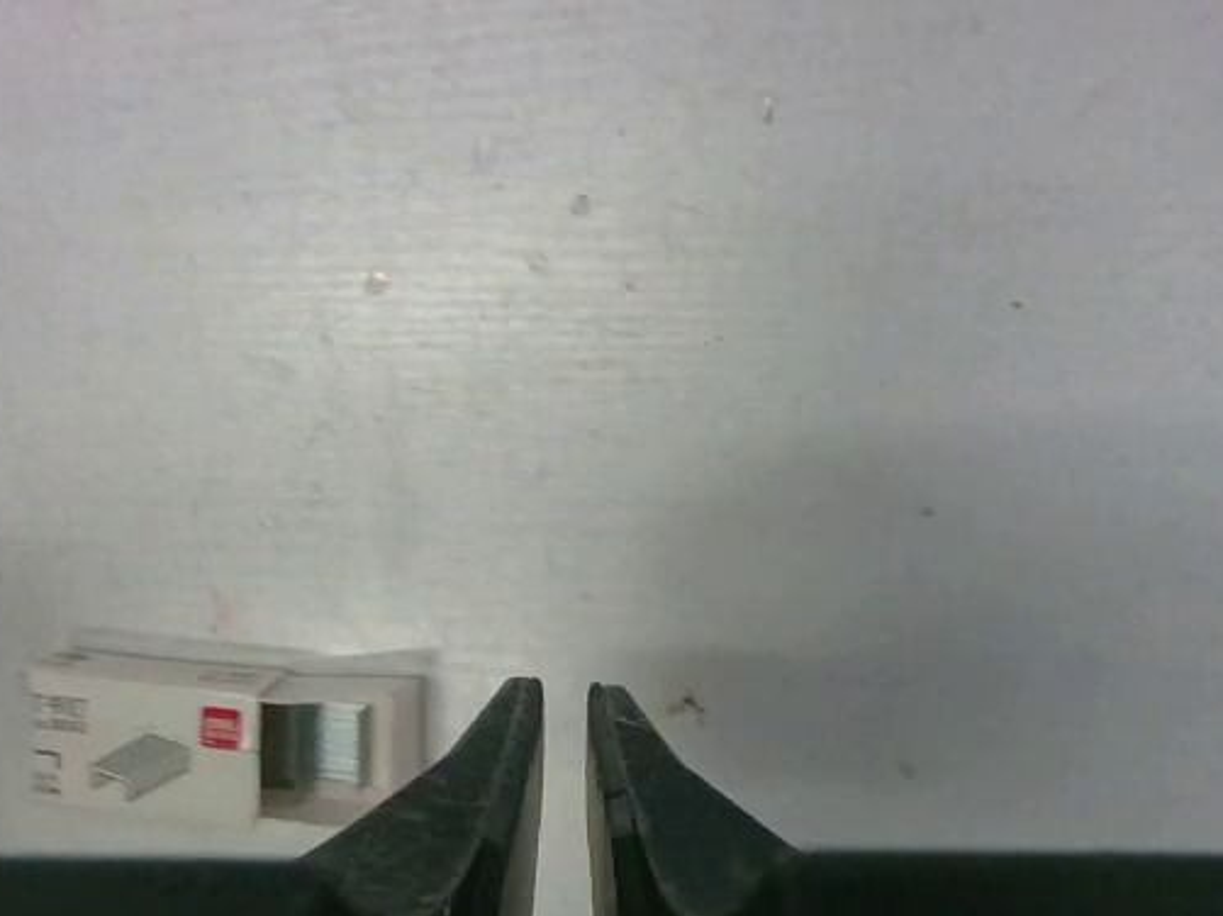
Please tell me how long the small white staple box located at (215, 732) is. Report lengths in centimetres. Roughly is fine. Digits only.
8
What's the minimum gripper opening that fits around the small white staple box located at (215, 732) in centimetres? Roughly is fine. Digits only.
4
